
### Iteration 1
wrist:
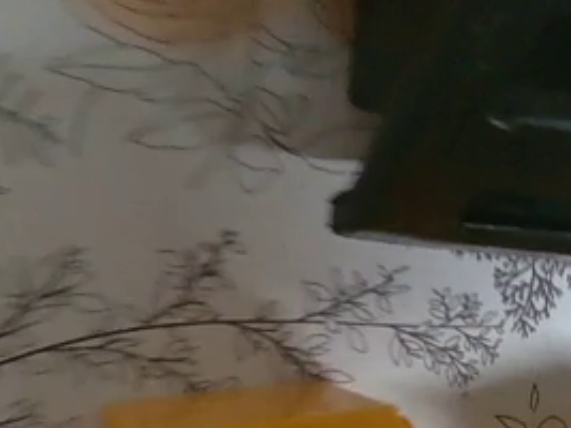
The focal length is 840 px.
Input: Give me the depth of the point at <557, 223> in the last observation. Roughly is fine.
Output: 5 inches.
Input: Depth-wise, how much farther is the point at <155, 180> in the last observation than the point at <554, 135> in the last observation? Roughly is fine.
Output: 1 inch.

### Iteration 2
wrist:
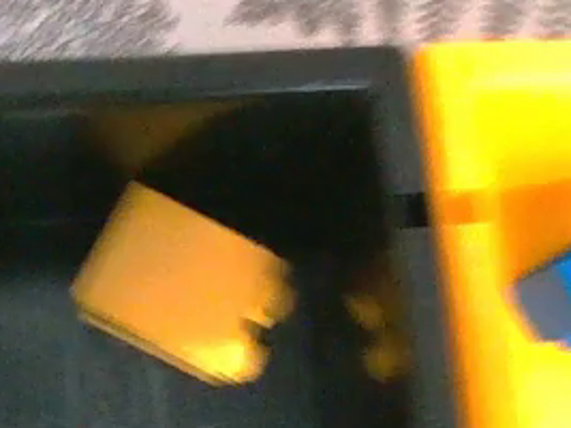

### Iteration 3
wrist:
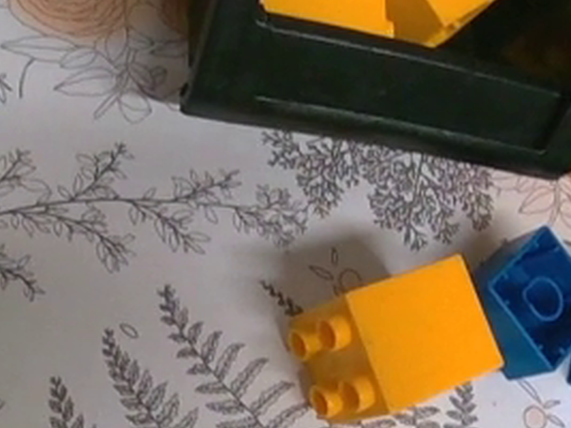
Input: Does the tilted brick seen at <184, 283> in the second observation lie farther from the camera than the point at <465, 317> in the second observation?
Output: Yes.
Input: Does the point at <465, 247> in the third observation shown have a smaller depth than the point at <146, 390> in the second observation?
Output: No.
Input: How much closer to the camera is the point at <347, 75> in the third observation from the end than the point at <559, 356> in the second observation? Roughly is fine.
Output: 3 inches.
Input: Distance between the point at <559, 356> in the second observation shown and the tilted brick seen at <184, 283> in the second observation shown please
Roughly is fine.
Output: 5 inches.
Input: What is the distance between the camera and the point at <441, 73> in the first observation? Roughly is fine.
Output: 4 inches.
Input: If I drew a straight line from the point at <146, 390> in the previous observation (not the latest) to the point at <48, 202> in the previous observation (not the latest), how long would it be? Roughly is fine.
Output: 2 inches.
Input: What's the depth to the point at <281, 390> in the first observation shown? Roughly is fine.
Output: 5 inches.
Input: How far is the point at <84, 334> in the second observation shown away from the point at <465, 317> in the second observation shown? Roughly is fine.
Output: 4 inches.
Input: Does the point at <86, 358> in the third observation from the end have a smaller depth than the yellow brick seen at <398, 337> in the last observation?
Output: Yes.
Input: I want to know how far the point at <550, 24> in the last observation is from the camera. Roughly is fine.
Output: 10 inches.
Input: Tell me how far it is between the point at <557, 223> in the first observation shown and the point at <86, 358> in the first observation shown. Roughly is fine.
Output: 3 inches.
